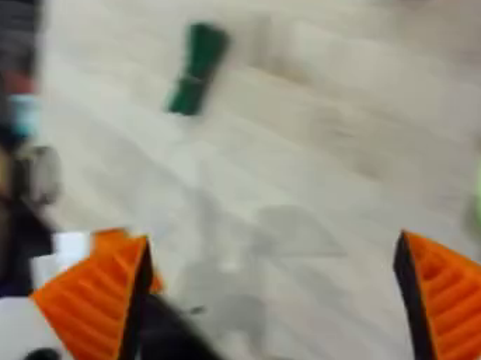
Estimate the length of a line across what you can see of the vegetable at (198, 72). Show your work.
Physical size: about 9.1 cm
Opposite edges: (186, 115), (211, 26)
Size in the image = sqrt((211 - 186)^2 + (115 - 26)^2) = 92 px
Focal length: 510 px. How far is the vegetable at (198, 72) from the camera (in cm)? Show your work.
Distance from the camera = focal length * physical size / size in the image = 510 * 9.1 / 92 = 50.4 cm
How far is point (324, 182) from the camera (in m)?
0.414
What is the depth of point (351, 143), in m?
0.391
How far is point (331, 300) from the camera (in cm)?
42.0
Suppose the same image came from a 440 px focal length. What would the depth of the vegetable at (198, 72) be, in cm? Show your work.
Distance from the camera = focal length * physical size / size in the image = 440 * 9.1 / 92 = 43.5 cm
